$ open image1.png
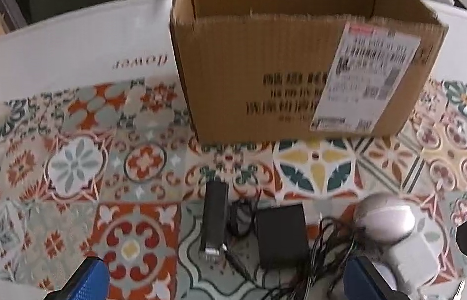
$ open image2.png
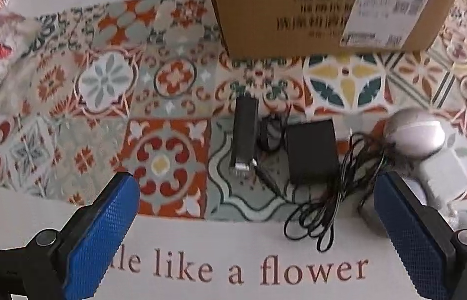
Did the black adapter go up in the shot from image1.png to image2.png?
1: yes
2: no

1

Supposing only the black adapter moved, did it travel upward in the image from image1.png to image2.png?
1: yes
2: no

1

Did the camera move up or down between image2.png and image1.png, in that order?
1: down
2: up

2

